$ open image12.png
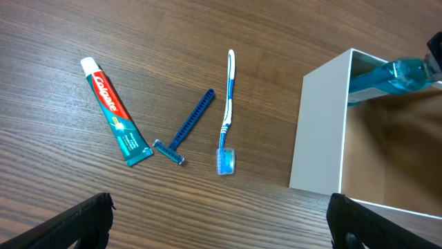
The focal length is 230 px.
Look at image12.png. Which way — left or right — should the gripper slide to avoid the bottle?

left

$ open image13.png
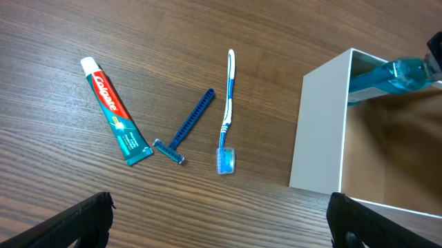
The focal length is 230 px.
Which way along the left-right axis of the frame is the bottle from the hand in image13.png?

right

